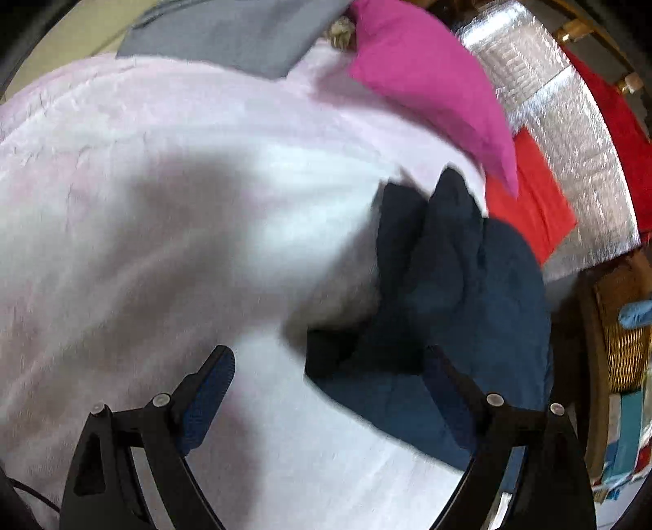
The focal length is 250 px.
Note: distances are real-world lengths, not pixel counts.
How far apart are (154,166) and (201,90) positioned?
127 millimetres

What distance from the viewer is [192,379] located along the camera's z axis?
77 mm

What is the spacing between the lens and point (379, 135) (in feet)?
1.096

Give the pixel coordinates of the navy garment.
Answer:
[461, 310]

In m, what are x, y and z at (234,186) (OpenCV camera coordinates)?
(-0.065, -0.066, 0.161)

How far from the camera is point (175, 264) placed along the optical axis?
0.126 m

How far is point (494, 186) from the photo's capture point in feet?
1.812

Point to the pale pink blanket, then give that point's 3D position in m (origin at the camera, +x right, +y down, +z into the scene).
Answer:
[163, 204], at (-0.104, -0.048, 0.131)

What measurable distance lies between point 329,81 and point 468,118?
0.226 metres

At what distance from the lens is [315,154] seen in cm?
22.1

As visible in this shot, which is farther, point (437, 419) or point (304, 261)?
point (304, 261)

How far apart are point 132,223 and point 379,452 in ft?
0.781

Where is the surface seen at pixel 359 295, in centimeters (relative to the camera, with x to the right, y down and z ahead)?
(2.5, 1.2, 19.0)

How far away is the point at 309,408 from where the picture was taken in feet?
0.465

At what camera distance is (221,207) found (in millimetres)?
151

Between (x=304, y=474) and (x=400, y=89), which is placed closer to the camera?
(x=304, y=474)

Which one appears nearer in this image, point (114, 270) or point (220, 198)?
point (114, 270)

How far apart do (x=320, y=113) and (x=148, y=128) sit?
0.219 metres

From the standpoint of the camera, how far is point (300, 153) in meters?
0.210
